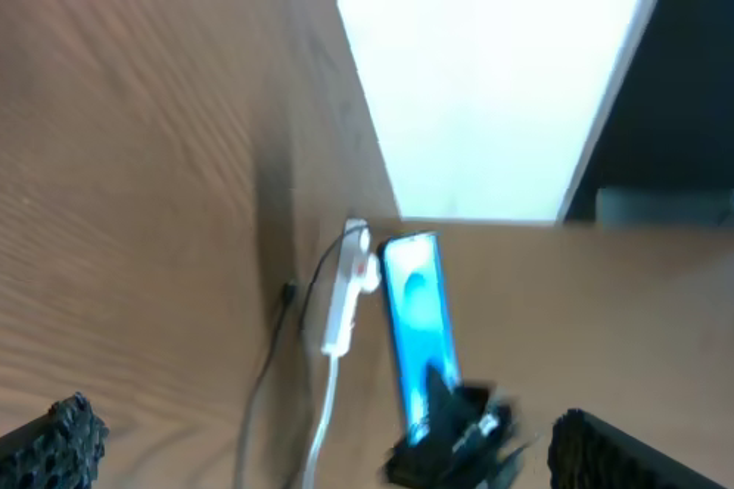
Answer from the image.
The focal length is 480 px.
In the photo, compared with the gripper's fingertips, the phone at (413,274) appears higher.
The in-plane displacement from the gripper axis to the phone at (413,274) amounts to 7 cm right and 9 cm down.
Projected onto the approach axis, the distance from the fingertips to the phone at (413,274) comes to 25 cm.
